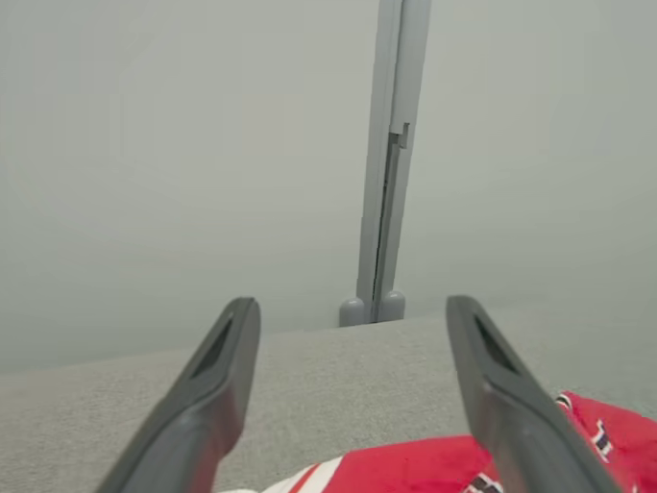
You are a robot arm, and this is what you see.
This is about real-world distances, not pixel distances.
The straight-line distance between pixel x=502, y=54 and pixel x=362, y=290 is thirty-nine centimetres.
From the look of it, pixel x=297, y=487 is twenty centimetres from the camera.
Pixel x=276, y=93 lies at roughly fifty-nine centimetres from the camera.
Of the two, pixel x=574, y=463 and pixel x=362, y=290, the one nearest the camera is pixel x=574, y=463.
Looking at pixel x=502, y=54 and pixel x=535, y=292, the one further back is pixel x=535, y=292.
Pixel x=329, y=136 sits sixty-two centimetres from the camera.
